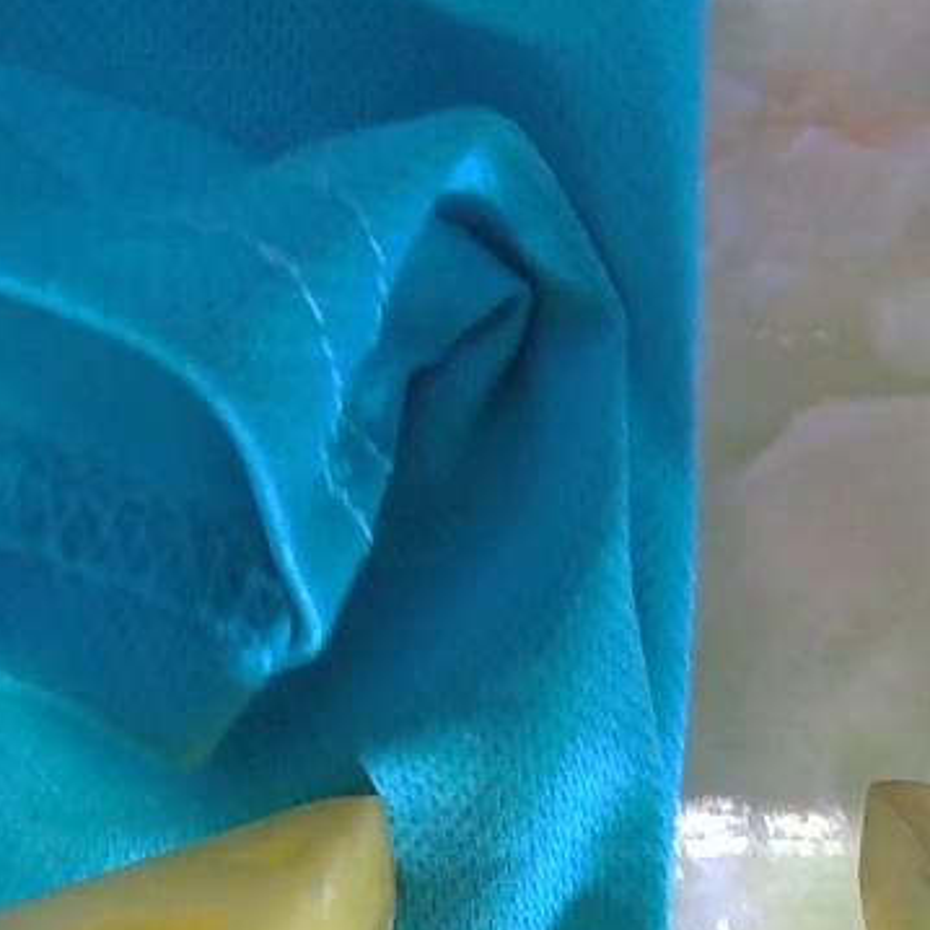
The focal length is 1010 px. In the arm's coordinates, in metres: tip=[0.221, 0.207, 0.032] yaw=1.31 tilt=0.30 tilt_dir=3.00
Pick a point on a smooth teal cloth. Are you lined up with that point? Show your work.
Smooth teal cloth: pixel (351, 444)
Where the gripper would land: (629, 810)
Gap right in the picture ≈ -0.025 m
Gap up in the picture ≈ 0.037 m
Picture right, in the arm's axes = (cos(yaw), sin(yaw)) = (cos(1.31), sin(1.31)) = (0.258, 0.966)
Picture up, in the arm's axes = (-sin(yaw), cos(yaw)) = (-0.966, 0.258)
Move = gap right · picture right + gap up · picture up = -0.025 · (0.258, 0.966) + 0.037 · (-0.966, 0.258) = (-0.042, -0.015) m
Goal = tip + move = (0.221, 0.207) + (-0.042, -0.015) = (0.179, 0.192) m
Length of the move = √((-0.042)² + (-0.015)²) = 0.045 m
Lined up (within 0.02 m)? 0.045 ≥ 0.02, so no
